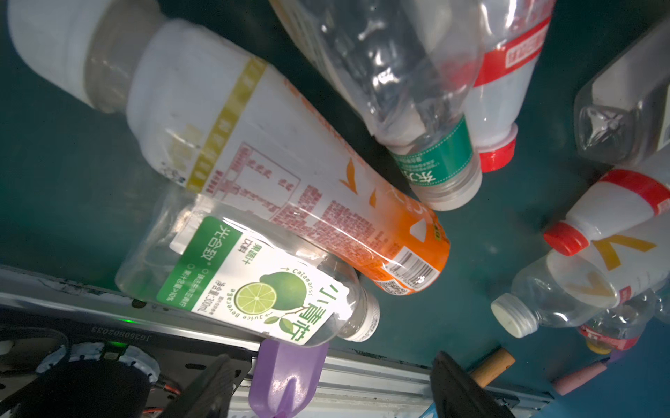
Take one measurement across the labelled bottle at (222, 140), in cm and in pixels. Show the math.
True size ≈ 4.7 cm
Edges: (194, 191), (266, 63)
Size in pixels = sqrt((266 - 194)^2 + (191 - 63)^2) = 147 px
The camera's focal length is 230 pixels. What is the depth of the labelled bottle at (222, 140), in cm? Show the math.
Depth = focal length * true size / size in pixels = 230 * 4.7 / 147 = 7.4 cm
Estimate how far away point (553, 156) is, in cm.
19.9
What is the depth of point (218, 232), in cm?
10.6
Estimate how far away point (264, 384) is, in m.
0.212
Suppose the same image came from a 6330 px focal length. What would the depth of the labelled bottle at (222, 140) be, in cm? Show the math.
Depth = focal length * true size / size in pixels = 6330 * 4.7 / 147 = 202.4 cm
